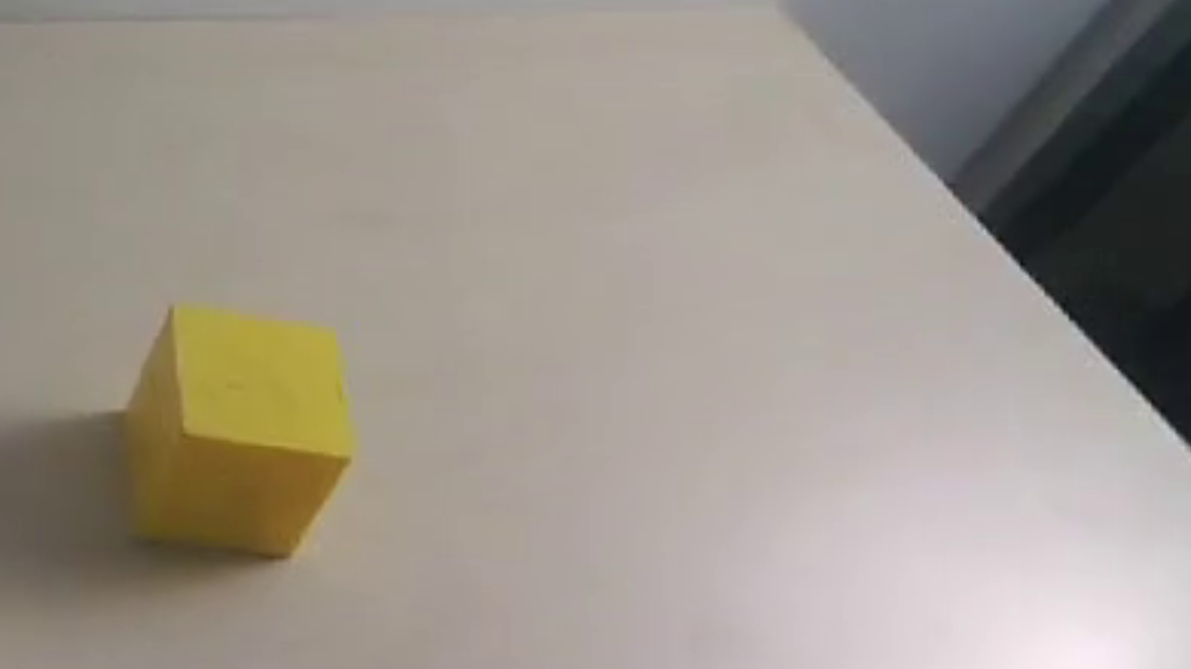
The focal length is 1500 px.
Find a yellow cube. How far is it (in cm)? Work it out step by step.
Position in the image: (242, 432)
Edges: (223, 545), (256, 318)
Size in the image = √((256 − 223)² + (545 − 318)²) = 229 px
True size ≈ 8.1 cm
Depth = focal length × true size / size in the image = 1500 × 8.1 / 229 = 53.1 cm
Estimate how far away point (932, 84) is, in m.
1.300
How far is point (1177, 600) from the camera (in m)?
0.797
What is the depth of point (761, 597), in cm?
65.2
